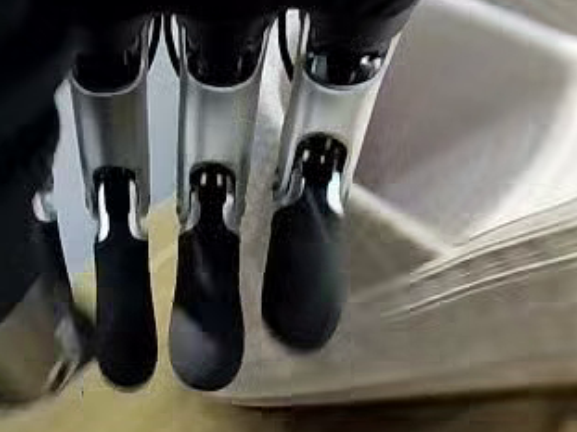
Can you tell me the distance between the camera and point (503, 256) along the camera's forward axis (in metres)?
0.14

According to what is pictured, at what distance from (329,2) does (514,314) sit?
0.09 m

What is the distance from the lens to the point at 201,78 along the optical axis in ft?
0.38

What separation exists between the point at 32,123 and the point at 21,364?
0.05m

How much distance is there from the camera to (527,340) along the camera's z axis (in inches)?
5.64

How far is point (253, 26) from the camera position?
0.11 metres

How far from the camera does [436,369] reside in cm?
15.4

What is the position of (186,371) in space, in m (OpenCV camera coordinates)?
(-0.020, 0.032, 0.118)

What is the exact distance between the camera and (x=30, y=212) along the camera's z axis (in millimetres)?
75

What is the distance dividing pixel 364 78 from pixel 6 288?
0.07 metres

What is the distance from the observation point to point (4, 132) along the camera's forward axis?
2.41 inches

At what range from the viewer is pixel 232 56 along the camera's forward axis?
0.11 metres

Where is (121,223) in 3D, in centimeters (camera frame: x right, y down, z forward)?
(-3.7, 0.1, 12.9)

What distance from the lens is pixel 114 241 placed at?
127mm

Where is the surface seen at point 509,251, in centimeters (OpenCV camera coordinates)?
(4.4, 0.8, 13.7)
